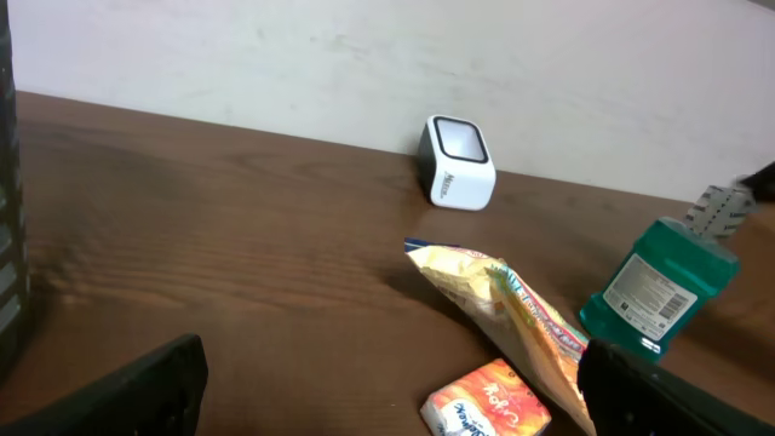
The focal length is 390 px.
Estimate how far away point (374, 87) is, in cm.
56.3
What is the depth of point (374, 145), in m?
0.612
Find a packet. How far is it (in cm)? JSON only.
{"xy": [541, 344], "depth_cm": 27.0}
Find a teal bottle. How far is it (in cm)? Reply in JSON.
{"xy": [676, 270], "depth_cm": 31.6}
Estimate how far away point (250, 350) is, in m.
0.275
